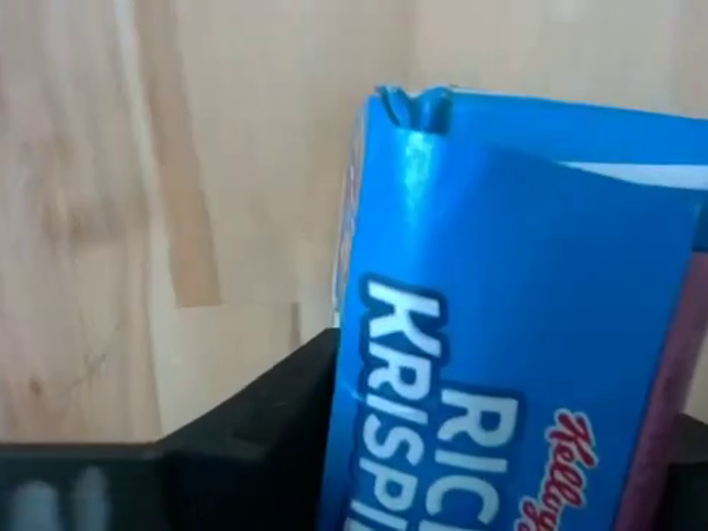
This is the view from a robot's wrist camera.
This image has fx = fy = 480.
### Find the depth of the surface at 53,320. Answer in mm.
185 millimetres

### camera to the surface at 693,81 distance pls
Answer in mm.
166 millimetres

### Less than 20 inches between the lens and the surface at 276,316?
yes

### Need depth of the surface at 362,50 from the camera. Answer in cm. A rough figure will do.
16 centimetres

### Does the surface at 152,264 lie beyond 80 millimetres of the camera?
yes

